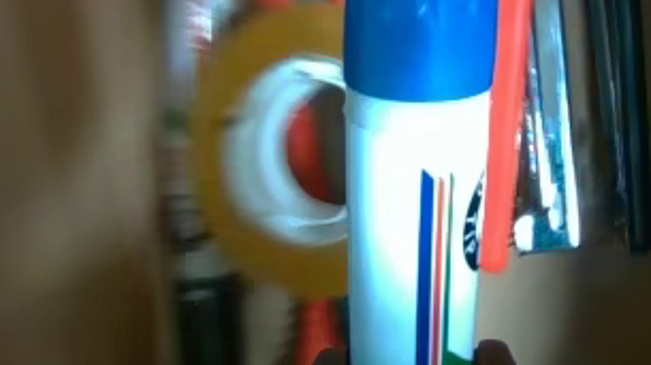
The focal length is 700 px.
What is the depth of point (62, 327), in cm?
17.9
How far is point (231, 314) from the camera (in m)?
0.17
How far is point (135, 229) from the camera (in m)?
0.17
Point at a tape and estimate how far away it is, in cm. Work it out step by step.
Position in the image: (278, 231)
Edges: (265, 14), (270, 281)
Apparent size = √((270 − 265)² + (281 − 14)²) = 267 px
True size ≈ 5.2 cm
Distance from the camera = focal length × true size ÷ apparent size = 700 × 5.2 ÷ 267 = 13.6 cm
